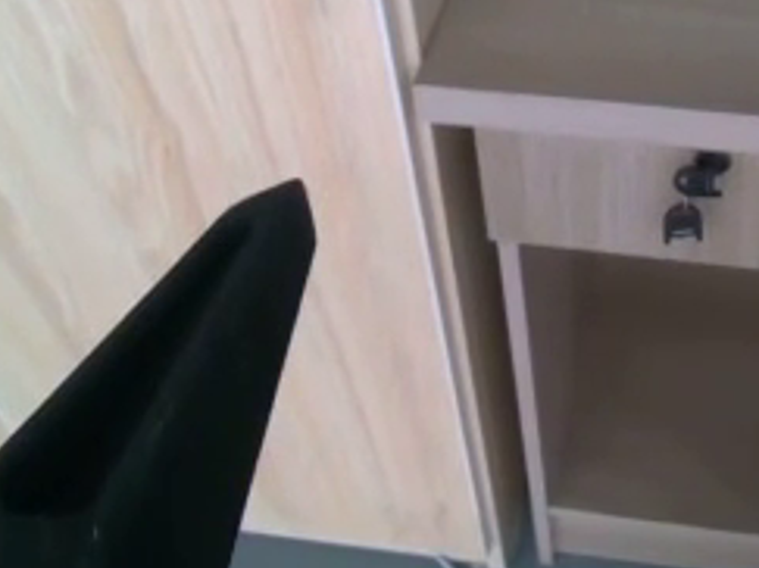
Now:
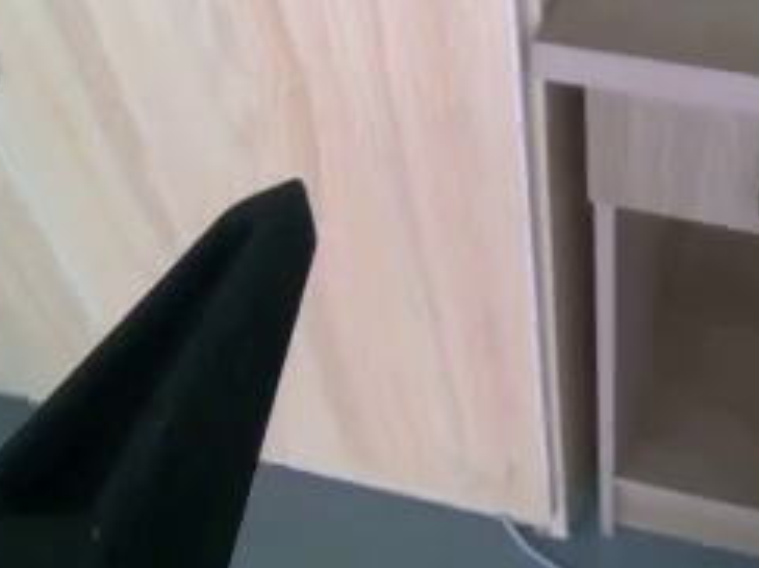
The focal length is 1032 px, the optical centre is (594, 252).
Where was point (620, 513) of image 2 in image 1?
[556, 541]
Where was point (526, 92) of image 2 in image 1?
[413, 136]
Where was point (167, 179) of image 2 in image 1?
[44, 252]
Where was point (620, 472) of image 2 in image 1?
[552, 502]
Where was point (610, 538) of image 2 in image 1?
[549, 566]
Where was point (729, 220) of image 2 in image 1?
[634, 248]
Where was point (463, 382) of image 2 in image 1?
[381, 429]
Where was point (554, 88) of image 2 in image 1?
[441, 131]
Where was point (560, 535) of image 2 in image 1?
out of view
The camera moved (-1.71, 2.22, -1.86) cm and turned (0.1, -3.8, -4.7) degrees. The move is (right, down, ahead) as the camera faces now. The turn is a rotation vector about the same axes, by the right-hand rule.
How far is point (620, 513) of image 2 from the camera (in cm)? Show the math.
Match in image 1: (556, 541)
Lens distortion: small
Corrected for the turn = (556, 541) rotated by (-0.1, 3.8, 4.7) degrees = (601, 541)
Shift in y = 541 - 513 = 28 px
Pixels from centre = 541 - 252 = 289 px
Depth = (focal length * move down - pixels from centre * move ahead) / shift = (1032 * 2.22 - 289 * (-1.86)) / 28 = (2291.04 - (-537.54)) / 28 = 2828.58 / 28 = 101.0 cm
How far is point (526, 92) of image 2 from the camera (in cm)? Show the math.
Match in image 1: (413, 136)
Lens distortion: small
Corrected for the turn = (413, 136) rotated by (-0.1, 3.8, 4.7) degrees = (493, 127)
Shift in y = 127 - 92 = 35 px
Pixels from centre = 127 - 252 = -125 px
Depth = (focal length * move down - pixels from centre * move ahead) / shift = (1032 * 2.22 - (-125) * (-1.86)) / 35 = (2291.04 - 232.5) / 35 = 2058.54 / 35 = 58.8 cm
